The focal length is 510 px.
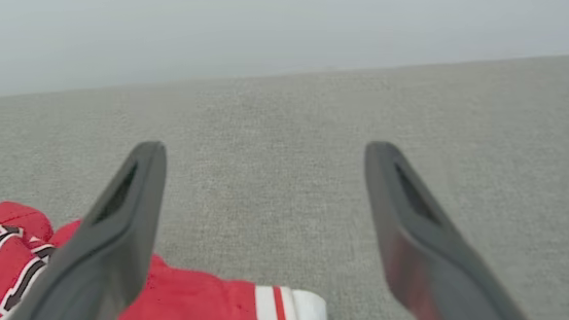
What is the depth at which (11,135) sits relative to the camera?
0.428 m

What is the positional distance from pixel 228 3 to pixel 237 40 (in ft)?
0.166

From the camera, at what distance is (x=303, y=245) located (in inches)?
11.52

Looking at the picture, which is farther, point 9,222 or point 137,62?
point 137,62

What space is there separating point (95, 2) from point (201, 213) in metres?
0.428

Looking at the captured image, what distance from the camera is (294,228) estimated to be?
0.302m

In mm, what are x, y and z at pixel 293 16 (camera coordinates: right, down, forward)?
(11, -182, 626)

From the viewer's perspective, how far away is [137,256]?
85 millimetres

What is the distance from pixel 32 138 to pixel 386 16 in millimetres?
430

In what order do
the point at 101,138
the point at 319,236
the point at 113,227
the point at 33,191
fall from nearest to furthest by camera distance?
the point at 113,227
the point at 319,236
the point at 33,191
the point at 101,138

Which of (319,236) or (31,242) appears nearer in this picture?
(31,242)

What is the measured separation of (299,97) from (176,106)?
4.35 inches

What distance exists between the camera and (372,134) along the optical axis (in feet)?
1.224

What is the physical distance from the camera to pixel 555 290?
0.849 ft

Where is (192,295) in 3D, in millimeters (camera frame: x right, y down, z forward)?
(-40, 59, 220)

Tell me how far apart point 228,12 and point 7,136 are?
310 millimetres

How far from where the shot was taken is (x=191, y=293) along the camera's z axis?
8.70 inches

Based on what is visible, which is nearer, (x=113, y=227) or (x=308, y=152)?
(x=113, y=227)

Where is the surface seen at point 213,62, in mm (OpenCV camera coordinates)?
(-97, -133, 667)

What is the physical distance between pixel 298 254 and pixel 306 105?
0.166 m

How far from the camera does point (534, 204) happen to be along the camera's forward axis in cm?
30.7

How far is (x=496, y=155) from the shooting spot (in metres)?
0.346

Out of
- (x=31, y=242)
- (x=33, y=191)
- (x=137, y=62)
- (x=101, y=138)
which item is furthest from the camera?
(x=137, y=62)
